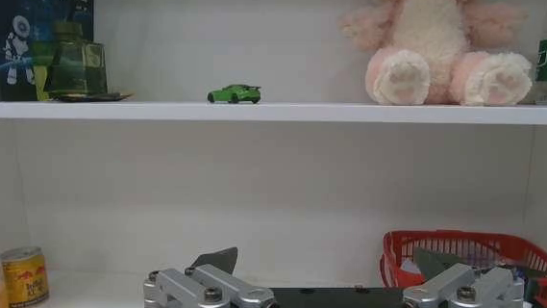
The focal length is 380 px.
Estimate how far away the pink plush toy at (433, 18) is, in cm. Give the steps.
True size ≈ 24.0 cm
Endpoints: (343, 18), (523, 18)
Apparent size = 523 - 343 = 180 px
Distance from the camera = focal length × true size / apparent size = 380 × 24.0 / 180 = 50.7 cm
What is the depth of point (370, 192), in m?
0.688
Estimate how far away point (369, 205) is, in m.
0.693
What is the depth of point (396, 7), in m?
0.527
